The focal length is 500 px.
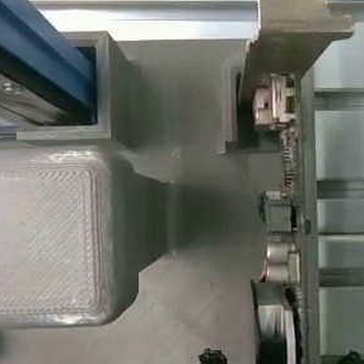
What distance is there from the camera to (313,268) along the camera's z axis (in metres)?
0.21

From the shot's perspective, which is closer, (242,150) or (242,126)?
(242,126)

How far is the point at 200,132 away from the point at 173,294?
2.80 inches

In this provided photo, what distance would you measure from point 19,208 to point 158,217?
11.3cm

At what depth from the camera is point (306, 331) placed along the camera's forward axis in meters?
0.14

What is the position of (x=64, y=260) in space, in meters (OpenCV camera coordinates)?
(-0.017, 0.012, 0.077)

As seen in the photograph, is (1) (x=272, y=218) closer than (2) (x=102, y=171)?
No

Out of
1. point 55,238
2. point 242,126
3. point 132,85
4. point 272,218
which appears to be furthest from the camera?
point 132,85

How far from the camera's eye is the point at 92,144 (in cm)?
20.7

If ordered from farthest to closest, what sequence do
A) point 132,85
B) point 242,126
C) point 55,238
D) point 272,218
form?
1. point 132,85
2. point 242,126
3. point 272,218
4. point 55,238

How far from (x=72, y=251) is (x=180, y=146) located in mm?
147

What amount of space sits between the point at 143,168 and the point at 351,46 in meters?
0.11

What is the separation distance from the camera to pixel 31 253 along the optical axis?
78 mm

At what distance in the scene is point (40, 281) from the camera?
7.7 cm

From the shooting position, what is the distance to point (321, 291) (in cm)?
21.7

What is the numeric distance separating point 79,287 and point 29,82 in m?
0.08

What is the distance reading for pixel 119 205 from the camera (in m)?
0.08

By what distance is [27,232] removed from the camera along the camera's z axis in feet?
0.26

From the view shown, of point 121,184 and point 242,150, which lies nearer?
point 121,184

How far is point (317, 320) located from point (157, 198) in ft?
0.29

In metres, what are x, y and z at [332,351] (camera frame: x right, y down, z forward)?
(0.068, 0.077, 0.216)

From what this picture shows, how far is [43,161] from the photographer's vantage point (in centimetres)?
7.9

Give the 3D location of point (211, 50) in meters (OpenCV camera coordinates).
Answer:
(0.013, -0.057, 0.221)
